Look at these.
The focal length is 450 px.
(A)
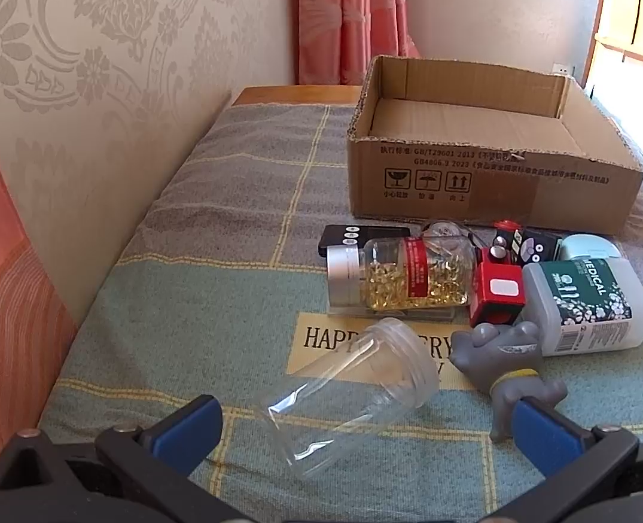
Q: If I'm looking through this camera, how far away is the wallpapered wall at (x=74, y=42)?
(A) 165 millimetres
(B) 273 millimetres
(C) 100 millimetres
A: B
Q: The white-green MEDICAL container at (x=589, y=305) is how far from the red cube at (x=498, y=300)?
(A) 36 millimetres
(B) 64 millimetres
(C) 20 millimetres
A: B
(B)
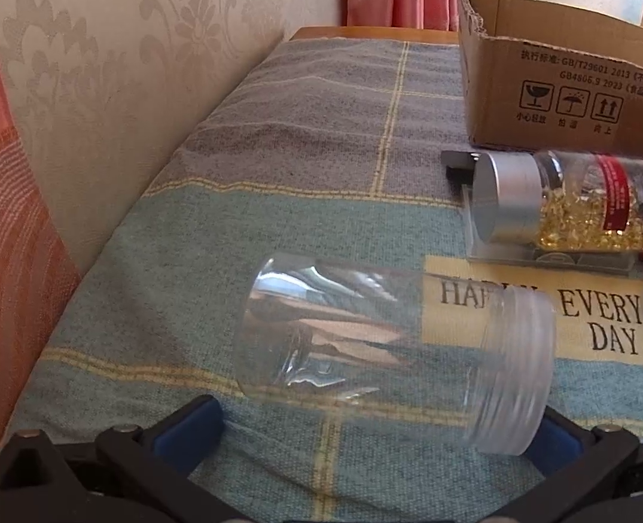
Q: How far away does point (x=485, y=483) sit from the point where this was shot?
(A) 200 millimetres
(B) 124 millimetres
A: B
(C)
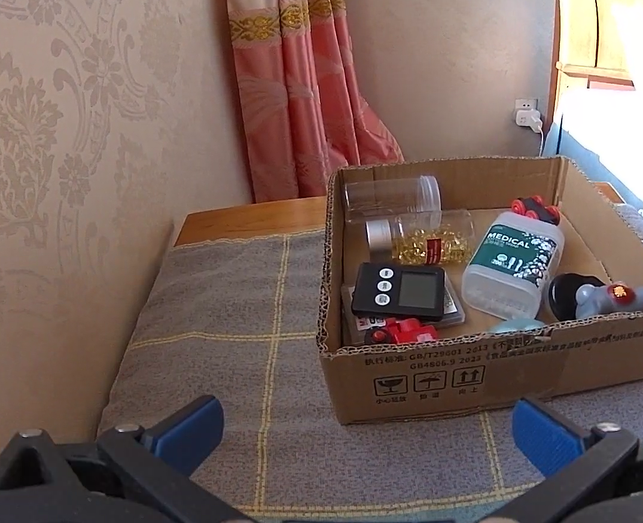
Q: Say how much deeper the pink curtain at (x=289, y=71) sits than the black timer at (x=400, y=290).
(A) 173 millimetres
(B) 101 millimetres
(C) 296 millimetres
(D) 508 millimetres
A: D
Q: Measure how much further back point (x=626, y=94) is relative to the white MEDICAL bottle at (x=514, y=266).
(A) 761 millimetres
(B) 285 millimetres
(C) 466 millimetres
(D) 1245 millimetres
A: A
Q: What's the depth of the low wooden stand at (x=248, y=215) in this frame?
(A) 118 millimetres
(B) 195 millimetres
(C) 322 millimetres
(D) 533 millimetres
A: D
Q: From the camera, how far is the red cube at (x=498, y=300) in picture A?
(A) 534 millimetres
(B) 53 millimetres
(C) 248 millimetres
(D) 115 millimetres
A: C
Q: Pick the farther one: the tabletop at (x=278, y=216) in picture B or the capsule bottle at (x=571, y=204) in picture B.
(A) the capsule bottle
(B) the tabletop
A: B
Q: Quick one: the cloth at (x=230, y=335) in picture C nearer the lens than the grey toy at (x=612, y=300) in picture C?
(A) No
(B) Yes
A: A
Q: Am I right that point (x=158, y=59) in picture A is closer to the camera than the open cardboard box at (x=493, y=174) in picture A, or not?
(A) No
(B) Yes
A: A
